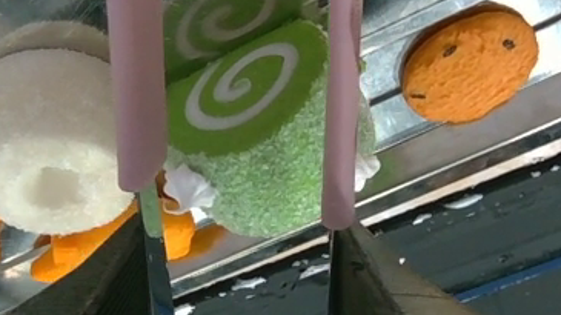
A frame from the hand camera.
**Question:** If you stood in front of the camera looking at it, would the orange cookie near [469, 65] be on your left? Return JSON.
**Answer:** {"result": "yes"}

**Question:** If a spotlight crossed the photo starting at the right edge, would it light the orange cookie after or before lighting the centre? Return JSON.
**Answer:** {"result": "before"}

